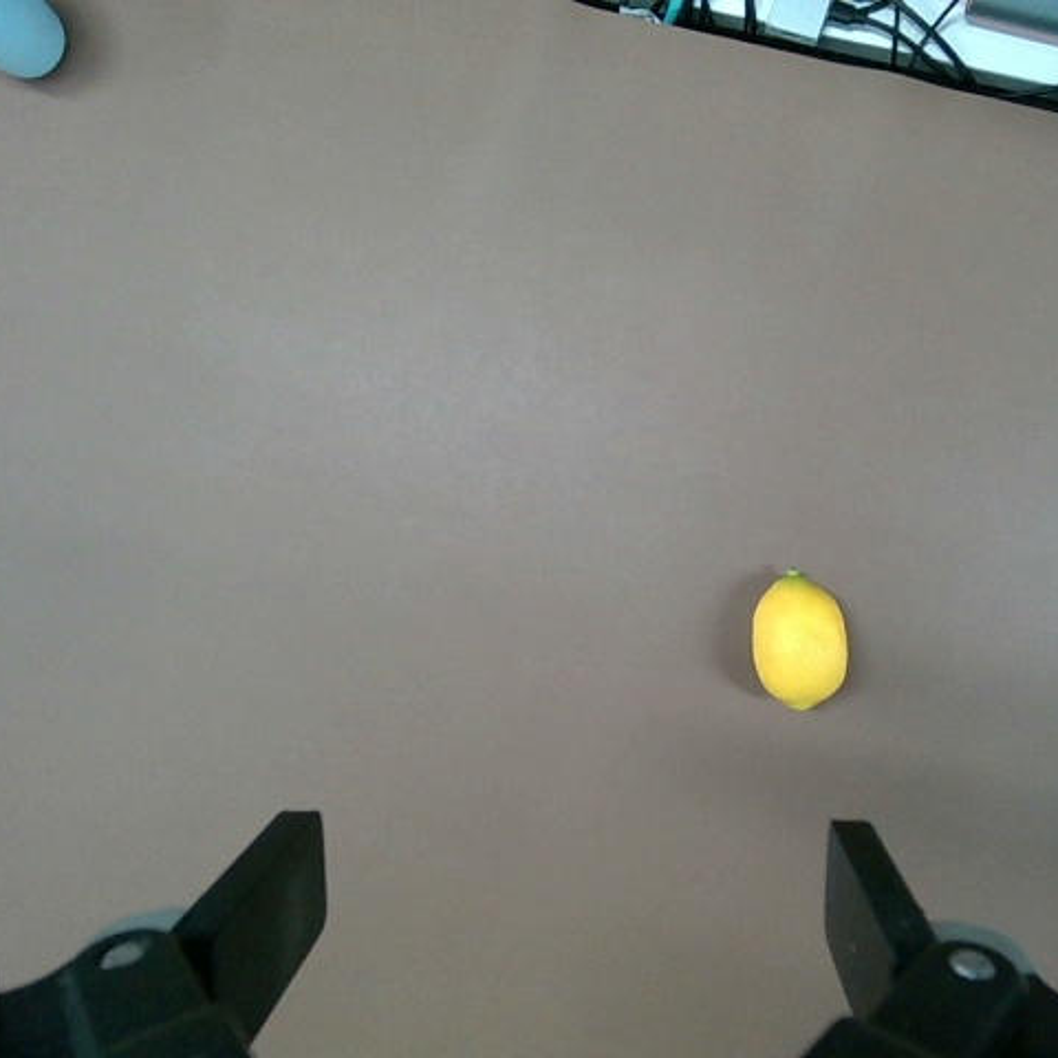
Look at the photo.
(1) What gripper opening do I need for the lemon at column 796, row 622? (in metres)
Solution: ~0.061 metres
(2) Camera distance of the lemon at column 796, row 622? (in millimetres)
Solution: ~555 millimetres
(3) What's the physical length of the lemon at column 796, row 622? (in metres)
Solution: ~0.089 metres
